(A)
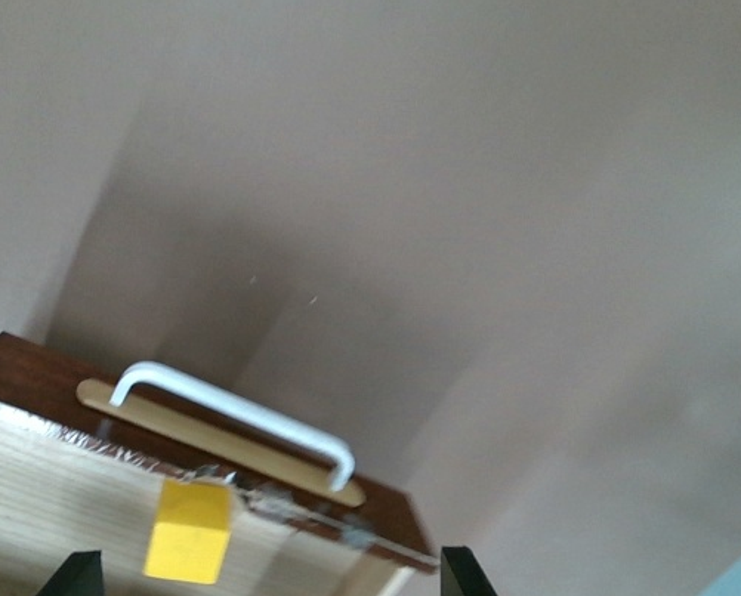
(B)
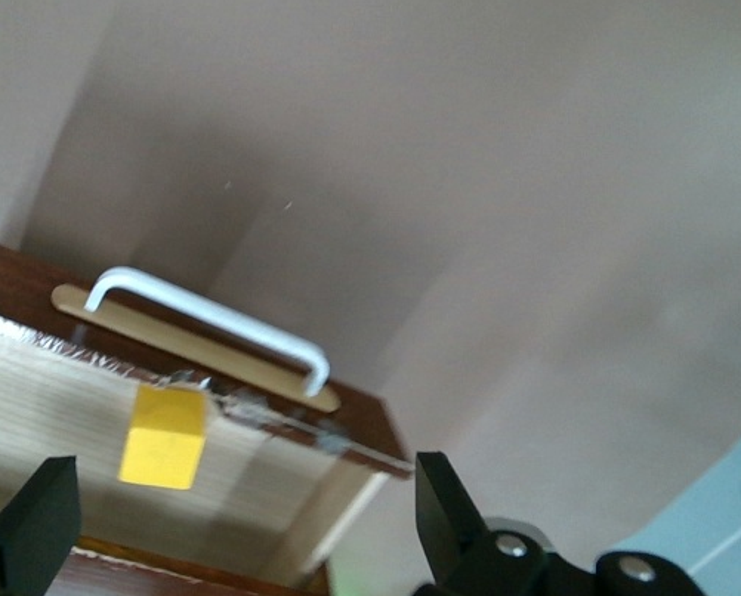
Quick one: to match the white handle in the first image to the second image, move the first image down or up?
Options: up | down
up

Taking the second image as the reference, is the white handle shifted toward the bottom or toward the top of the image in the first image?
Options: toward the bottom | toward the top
toward the bottom

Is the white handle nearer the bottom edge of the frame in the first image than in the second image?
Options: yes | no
yes

